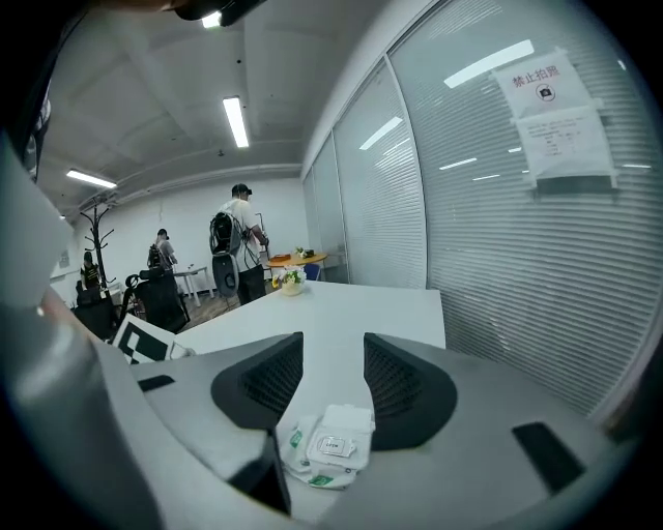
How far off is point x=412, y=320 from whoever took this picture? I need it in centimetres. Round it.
55 cm
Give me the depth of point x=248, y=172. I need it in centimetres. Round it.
324 cm
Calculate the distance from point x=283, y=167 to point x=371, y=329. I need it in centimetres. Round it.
401 cm
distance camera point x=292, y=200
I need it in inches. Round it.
153 in
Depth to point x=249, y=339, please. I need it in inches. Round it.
21 in
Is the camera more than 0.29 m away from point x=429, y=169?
Yes
